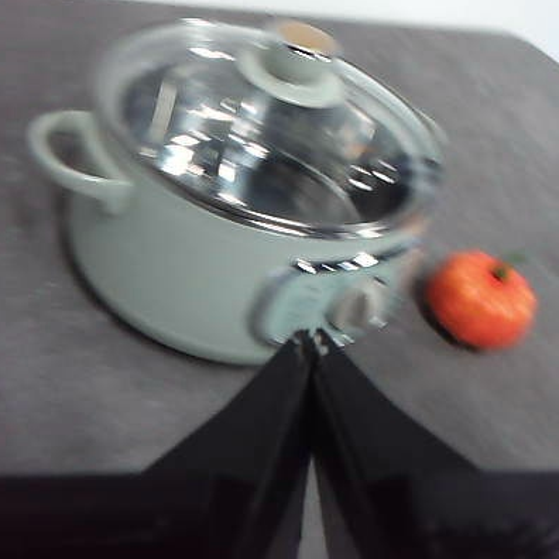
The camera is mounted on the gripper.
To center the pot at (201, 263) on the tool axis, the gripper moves 6 centimetres left and 8 centimetres down.
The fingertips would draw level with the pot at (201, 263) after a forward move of 21 centimetres.
